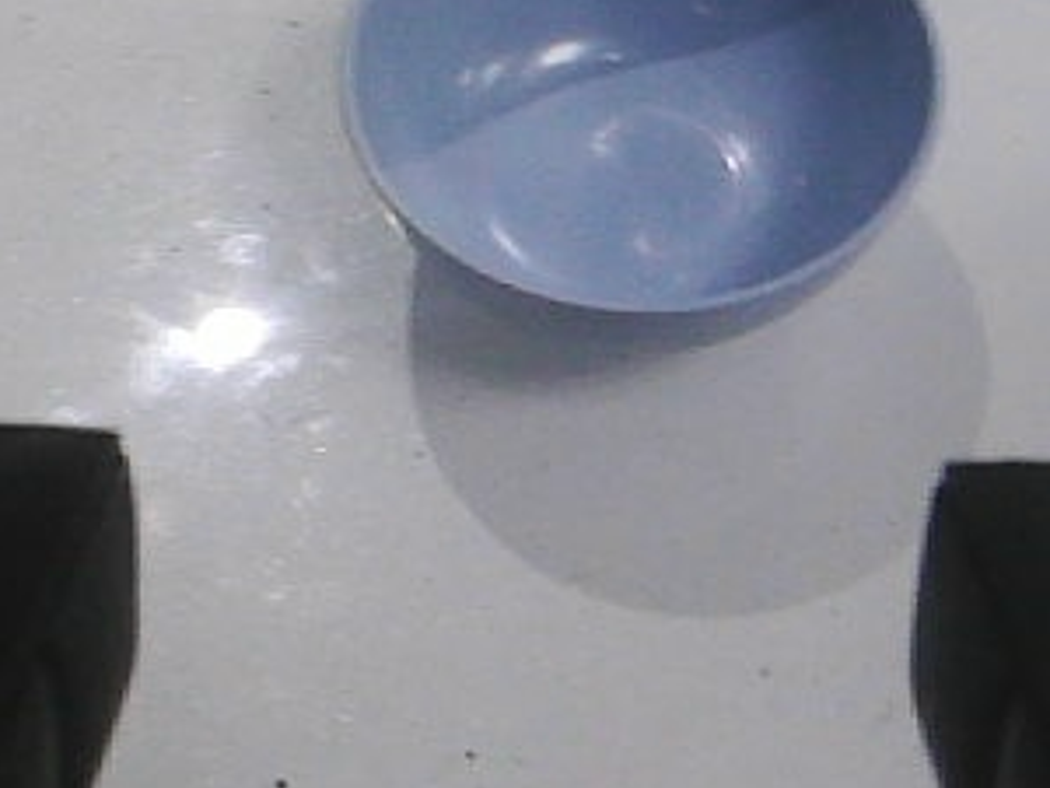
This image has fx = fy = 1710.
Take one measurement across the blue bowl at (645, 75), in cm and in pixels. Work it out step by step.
True span ≈ 13.2 cm
Edge pixels: (348, 78), (936, 78)
Apparent span = 936 − 348 = 588 px
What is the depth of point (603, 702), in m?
0.355
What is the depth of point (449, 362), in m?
0.401
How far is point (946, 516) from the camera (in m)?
0.105
